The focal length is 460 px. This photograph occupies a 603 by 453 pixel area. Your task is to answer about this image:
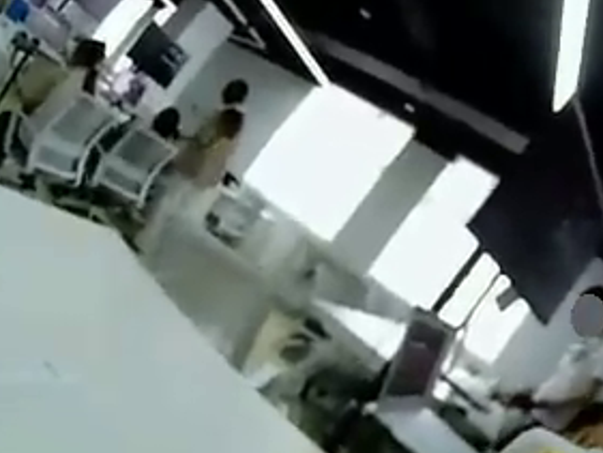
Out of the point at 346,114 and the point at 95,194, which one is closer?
the point at 95,194

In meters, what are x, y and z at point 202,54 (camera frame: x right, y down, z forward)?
(-1.543, -2.390, 6.092)

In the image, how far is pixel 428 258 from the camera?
15.777 feet

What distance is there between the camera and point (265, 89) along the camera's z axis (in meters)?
6.082

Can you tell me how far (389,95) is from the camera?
5052 millimetres

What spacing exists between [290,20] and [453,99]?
2024 millimetres

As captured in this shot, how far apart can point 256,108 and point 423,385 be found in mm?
5440

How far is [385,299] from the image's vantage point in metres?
4.506

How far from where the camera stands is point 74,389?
0.537 meters

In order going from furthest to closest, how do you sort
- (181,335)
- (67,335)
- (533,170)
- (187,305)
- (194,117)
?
(194,117) > (187,305) > (181,335) > (533,170) > (67,335)

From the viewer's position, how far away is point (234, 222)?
161.52 inches

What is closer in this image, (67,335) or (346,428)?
(67,335)

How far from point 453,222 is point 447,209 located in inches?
6.65

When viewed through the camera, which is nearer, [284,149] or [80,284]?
[80,284]

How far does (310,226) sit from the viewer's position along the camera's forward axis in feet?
17.720

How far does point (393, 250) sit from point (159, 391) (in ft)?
14.689

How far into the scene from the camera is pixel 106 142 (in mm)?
2836

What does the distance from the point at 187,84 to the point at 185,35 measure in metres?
0.768

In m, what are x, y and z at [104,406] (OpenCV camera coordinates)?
(-0.288, 0.226, 0.549)

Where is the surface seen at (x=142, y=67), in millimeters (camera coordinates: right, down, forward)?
(-1344, -1236, 3335)

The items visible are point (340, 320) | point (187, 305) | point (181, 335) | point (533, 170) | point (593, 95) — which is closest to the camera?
point (533, 170)

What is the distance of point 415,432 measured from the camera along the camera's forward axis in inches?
35.17

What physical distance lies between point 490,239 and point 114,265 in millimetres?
836
